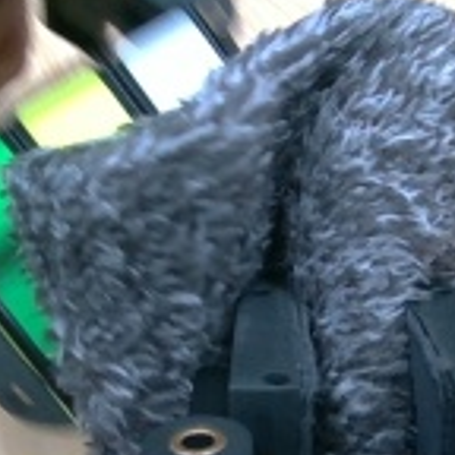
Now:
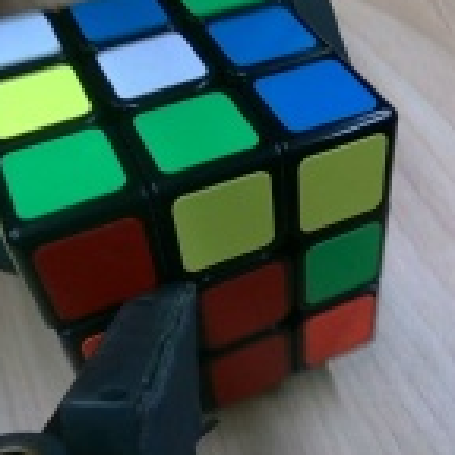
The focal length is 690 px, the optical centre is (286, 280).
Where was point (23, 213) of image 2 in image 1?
moved
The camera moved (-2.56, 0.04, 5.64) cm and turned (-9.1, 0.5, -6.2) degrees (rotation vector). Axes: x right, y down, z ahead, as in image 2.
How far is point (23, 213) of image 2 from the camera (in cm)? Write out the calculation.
Match in image 1: it moved, so can't triangulate
Depth by eye ≈ 7.5 cm
